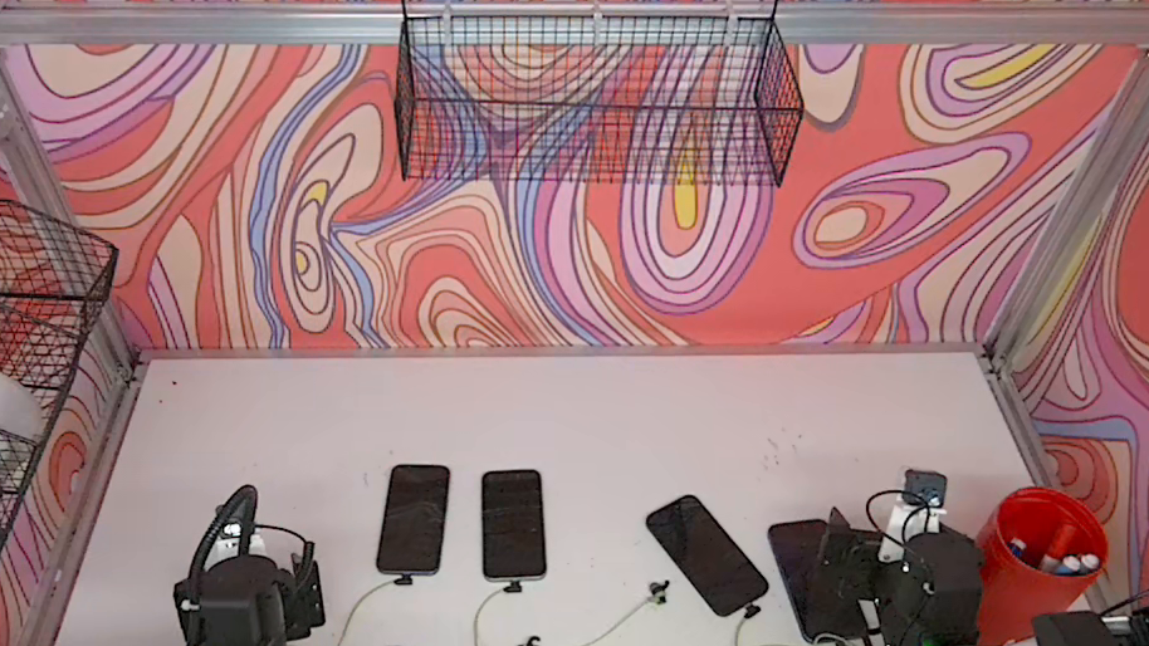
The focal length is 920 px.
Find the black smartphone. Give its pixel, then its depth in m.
(723, 577), 1.016 m
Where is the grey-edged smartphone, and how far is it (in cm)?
(511, 499), 107.5 cm
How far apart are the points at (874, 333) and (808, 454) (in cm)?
24.9
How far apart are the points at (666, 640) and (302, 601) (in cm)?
37.8
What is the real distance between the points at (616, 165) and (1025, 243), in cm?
52.6
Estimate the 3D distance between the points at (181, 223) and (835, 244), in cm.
80.0
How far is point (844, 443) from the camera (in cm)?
113.4
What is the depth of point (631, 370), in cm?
125.7
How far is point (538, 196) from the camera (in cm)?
109.3
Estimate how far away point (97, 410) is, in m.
1.218
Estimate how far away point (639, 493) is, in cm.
107.5
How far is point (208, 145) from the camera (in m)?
1.037
